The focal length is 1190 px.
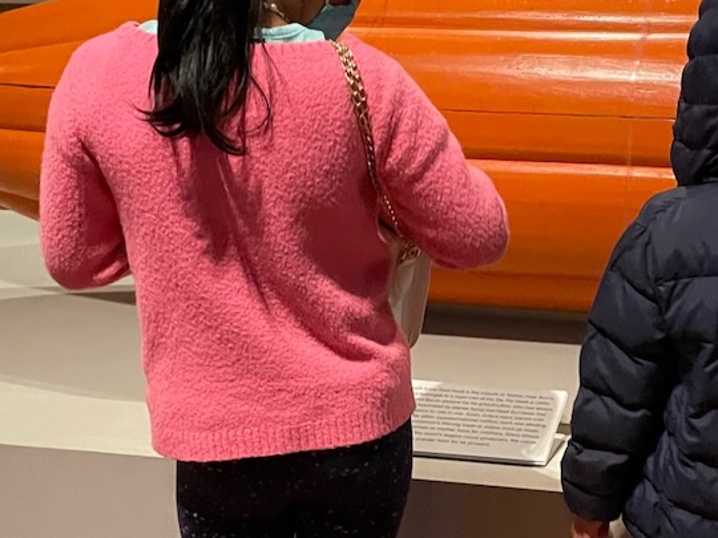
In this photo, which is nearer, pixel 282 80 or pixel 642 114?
pixel 282 80

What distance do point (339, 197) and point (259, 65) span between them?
149 millimetres

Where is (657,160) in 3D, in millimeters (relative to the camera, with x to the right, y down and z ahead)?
(522, -191, 2057)

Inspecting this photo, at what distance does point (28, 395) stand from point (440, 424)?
73 cm

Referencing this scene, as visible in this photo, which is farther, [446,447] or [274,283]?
[446,447]

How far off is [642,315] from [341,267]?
0.33 m

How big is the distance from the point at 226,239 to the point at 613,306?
42cm

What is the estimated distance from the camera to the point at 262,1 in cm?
115

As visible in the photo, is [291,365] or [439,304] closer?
[291,365]

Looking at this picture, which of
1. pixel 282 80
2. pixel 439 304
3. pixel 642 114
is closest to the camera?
pixel 282 80

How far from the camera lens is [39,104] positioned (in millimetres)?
2468

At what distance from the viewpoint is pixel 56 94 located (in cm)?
124

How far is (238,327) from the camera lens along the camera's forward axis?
1.23m

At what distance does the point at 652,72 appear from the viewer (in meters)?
2.07

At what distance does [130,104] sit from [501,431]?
0.85 metres

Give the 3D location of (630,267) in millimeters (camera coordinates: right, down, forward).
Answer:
(294, -2, 1274)

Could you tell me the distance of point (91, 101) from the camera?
120 centimetres

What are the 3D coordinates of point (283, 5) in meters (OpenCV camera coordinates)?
(-0.07, -0.26, 1.19)

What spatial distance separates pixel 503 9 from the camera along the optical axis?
7.50 ft

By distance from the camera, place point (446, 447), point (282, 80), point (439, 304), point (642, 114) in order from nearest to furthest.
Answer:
point (282, 80) → point (446, 447) → point (642, 114) → point (439, 304)

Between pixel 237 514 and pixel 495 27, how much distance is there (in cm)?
127

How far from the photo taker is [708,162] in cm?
128

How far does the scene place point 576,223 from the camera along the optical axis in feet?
6.86
